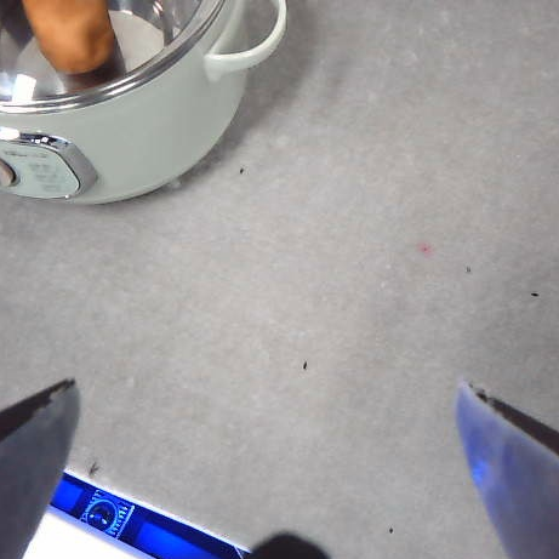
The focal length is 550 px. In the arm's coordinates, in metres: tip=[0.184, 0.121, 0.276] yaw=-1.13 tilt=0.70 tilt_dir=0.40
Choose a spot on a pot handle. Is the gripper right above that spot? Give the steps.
Pot handle: pixel (218, 66)
Spot straight below the gripper: (259, 448)
Gap right in the image: about -0.033 m
Gap up in the image: about 0.219 m
Image right, in the arm's axes = (cos(yaw), sin(yaw)) = (cos(-1.13), sin(-1.13)) = (0.427, -0.904)
Image up, in the arm's axes = (-sin(yaw), cos(yaw)) = (0.904, 0.427)
Move = gap right * image right + gap up * image up = -0.033 * (0.427, -0.904) + 0.219 * (0.904, 0.427) = (0.184, 0.123) m
Target = tip + move = (0.184, 0.121) + (0.184, 0.123) = (0.368, 0.244) m
Length of the move = sqrt(0.184^2 + 0.123^2) = 0.221 m
Lined up (within 0.02 m)? 0.221 >= 0.02, so no
